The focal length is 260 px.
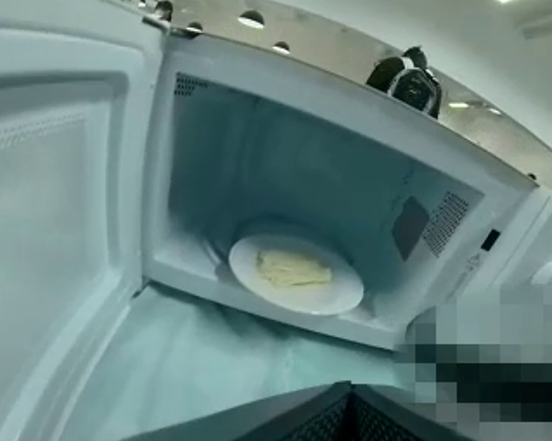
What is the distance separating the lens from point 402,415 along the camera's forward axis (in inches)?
2.47

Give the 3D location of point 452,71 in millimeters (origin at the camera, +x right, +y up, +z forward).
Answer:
(2325, 2246, 2962)

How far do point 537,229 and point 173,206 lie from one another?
1.173 feet

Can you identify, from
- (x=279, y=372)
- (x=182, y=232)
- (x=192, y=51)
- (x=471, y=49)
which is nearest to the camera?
(x=192, y=51)

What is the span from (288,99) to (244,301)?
19.8 cm

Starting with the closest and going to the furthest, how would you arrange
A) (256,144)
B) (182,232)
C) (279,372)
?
(279,372) → (182,232) → (256,144)

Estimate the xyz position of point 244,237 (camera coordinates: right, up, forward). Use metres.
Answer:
(-0.041, -0.022, 0.350)

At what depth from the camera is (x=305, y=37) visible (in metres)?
4.12

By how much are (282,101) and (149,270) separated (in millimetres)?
211

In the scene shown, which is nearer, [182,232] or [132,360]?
[132,360]

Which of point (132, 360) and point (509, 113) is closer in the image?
point (132, 360)

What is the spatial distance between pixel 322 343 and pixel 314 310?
0.05 meters

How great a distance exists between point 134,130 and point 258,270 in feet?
0.59

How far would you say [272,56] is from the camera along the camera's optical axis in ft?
0.59

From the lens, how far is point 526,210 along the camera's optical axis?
0.526 feet

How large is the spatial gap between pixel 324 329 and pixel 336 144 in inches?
12.22

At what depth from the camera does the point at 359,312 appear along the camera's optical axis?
0.890 feet

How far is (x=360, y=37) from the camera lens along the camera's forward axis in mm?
3284

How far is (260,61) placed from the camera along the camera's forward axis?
18.5 centimetres

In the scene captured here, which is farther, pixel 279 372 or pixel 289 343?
pixel 289 343

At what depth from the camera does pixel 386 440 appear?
62mm

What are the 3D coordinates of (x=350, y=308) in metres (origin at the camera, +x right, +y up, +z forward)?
(0.076, -0.093, 0.255)

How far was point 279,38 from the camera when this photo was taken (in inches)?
167.38
